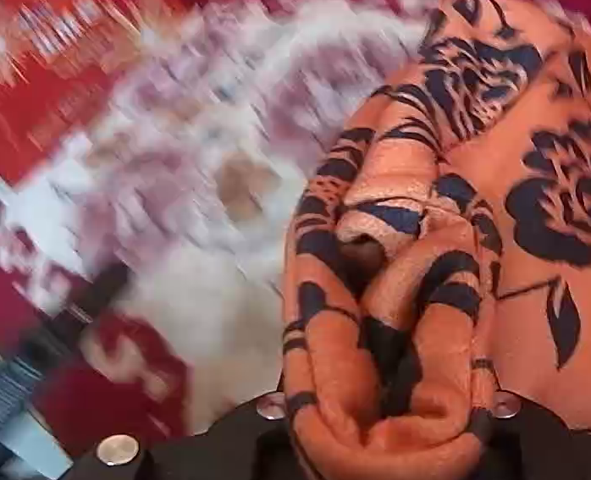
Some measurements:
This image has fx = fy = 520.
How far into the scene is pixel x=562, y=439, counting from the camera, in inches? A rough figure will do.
3 inches.
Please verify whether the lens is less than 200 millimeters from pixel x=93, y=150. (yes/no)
No.
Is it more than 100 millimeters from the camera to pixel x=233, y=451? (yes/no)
No.
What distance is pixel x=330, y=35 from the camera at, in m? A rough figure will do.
0.38 meters.
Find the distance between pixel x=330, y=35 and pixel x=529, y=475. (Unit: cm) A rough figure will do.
37 centimeters.
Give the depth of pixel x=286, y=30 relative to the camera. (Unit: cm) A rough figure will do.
43 centimeters.
